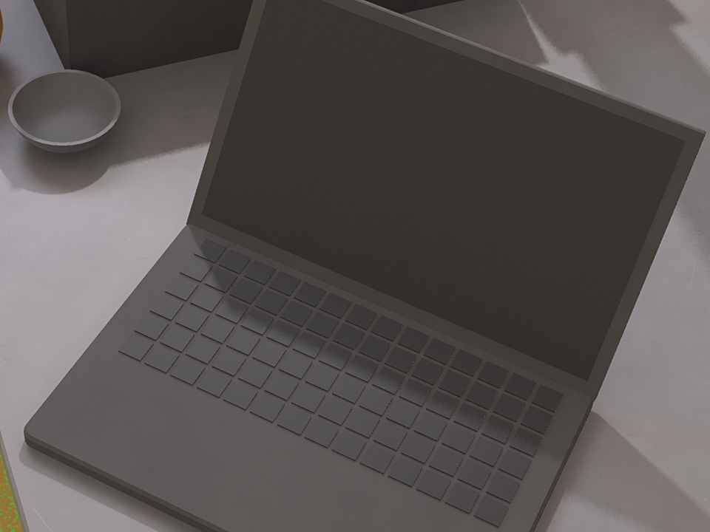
**Question:** Would you say the laptop at [377, 287] lies more than 0.42 m from where the camera is? Format: JSON
**Answer:** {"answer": true}

**Question:** Guess how far the spot at pixel [364, 456] is from the lens. Report lengths in m. Format: JSON
**Answer:** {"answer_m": 0.886}

**Question:** I'm trying to figure out if the spot at pixel [450, 163] or the bowl at [64, 110] is closer to the camera. Which? Format: JSON
**Answer:** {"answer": "spot at pixel [450, 163]"}

**Question:** What's the camera depth reading for the spot at pixel [567, 488] (m)? Format: JSON
**Answer:** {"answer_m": 0.899}

